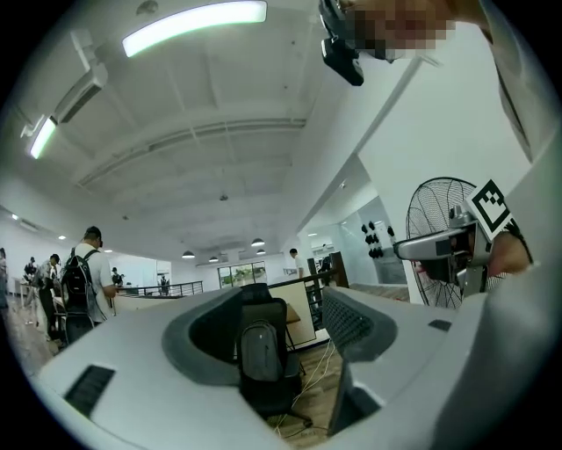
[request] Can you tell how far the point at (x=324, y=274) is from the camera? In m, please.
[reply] The point at (x=324, y=274) sits about 1.90 metres away.
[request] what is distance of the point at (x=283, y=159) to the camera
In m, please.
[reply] 3.00 metres.
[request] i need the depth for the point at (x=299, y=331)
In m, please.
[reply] Depth: 1.54 metres.
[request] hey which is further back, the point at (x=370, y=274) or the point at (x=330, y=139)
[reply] Looks like the point at (x=370, y=274).
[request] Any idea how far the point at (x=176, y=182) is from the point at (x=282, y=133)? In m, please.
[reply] roughly 2.82 metres
